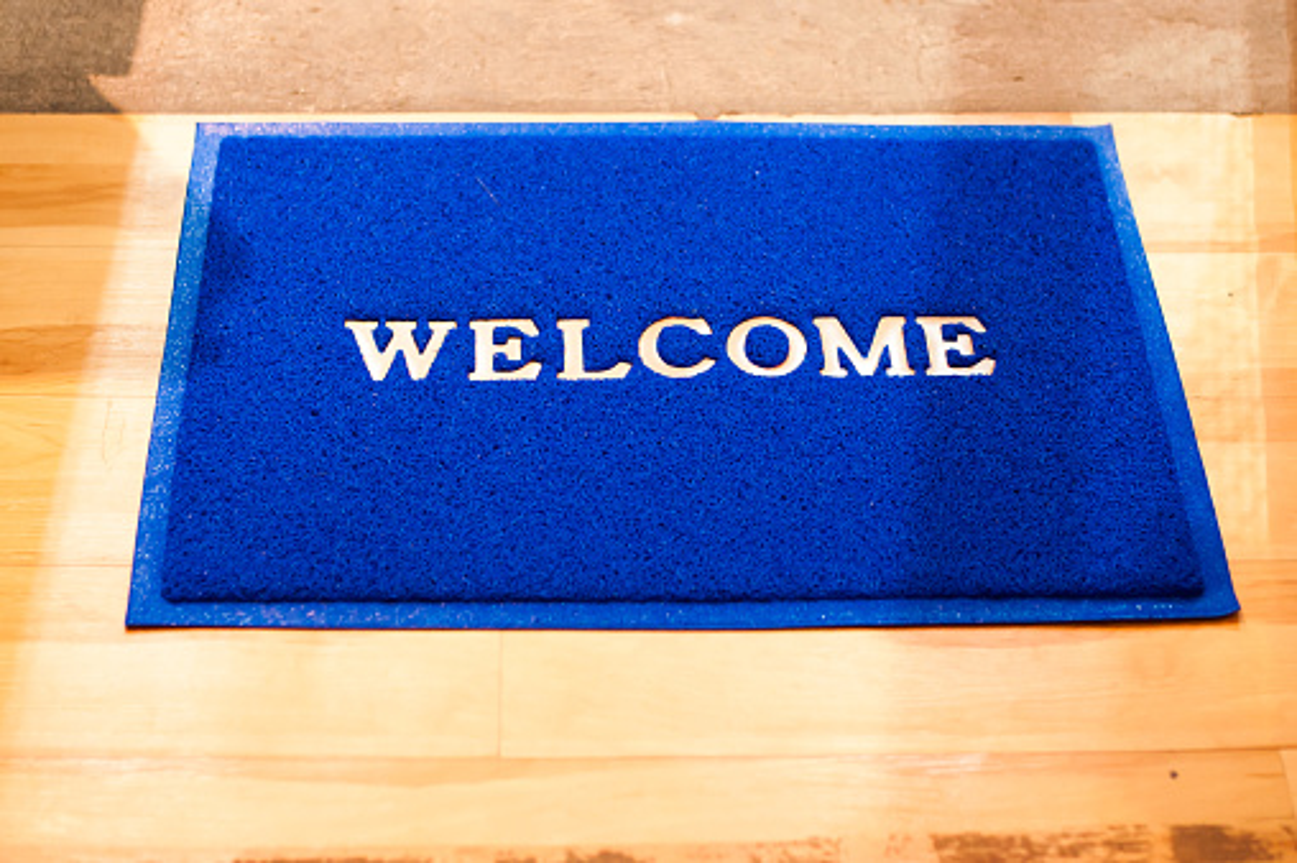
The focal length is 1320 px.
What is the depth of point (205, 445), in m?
0.87
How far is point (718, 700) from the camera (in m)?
0.81
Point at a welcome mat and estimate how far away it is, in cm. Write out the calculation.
Location: (665, 384)
Endpoints: (167, 376), (1178, 391)
Apparent span = √((1178 − 167)² + (391 − 376)²) = 1011 px
True span ≈ 68.9 cm
Depth = focal length × true span ÷ apparent span = 1320 × 68.9 ÷ 1011 = 90.0 cm
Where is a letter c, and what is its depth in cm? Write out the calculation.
Location: (654, 356)
Endpoints: (639, 351), (711, 333)
Apparent span = √((711 − 639)² + (351 − 333)²) = 74 px
True span ≈ 5.1 cm
Depth = focal length × true span ÷ apparent span = 1320 × 5.1 ÷ 74 = 91.0 cm
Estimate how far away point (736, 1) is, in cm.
106.5
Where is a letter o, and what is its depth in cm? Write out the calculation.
Location: (767, 371)
Endpoints: (726, 345), (805, 351)
Apparent span = √((805 − 726)² + (351 − 345)²) = 79 px
True span ≈ 5.5 cm
Depth = focal length × true span ÷ apparent span = 1320 × 5.5 ÷ 79 = 91.9 cm
